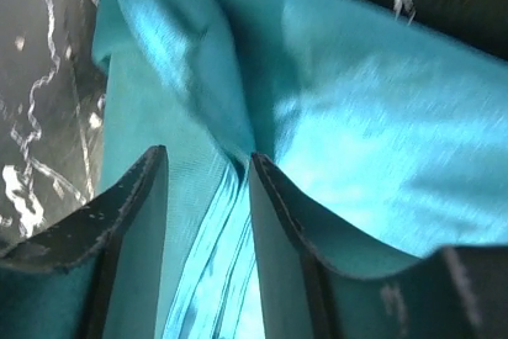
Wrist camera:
Q: How far are the gripper fingertips from the cloth @ (435, 144) in centimetres? Format: JSON
A: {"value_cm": 7}
